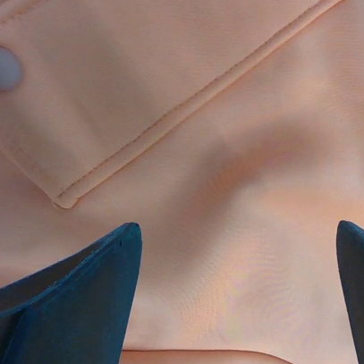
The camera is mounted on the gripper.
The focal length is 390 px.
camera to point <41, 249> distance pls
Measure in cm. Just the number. 16.1
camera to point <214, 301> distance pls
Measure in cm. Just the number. 19.0
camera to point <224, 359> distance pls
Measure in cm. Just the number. 20.1
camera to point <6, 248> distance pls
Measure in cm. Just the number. 15.8
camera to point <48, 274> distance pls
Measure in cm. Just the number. 10.0
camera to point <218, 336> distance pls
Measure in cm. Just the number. 19.6
